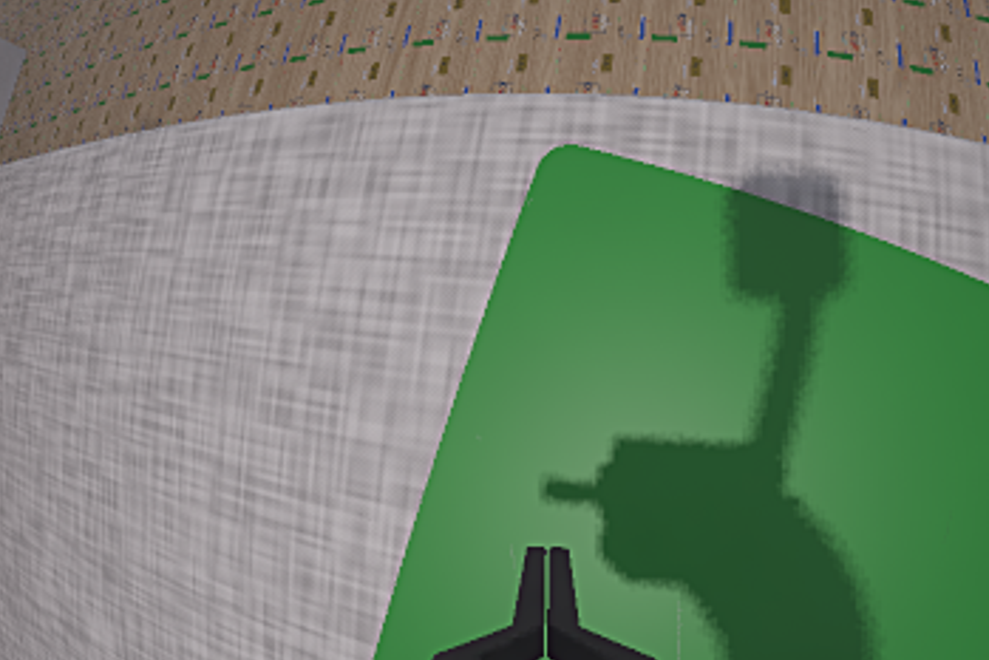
The side offset from the fingertips to point 670,279 works out to 0.051 m right.
The side offset from the fingertips to point 792,485 works out to 0.102 m right.
The side offset from the fingertips to point 930,383 works out to 0.163 m right.
The approach depth from the fingertips to point 930,383 is about 0.082 m.
To line the gripper up with point 670,279 in its own frame, it must move 0.053 m up.
Point 792,485 has a depth from the camera of 0.240 m.
Projected onto the approach axis, the distance from the fingertips to point 670,279 comes to 0.124 m.
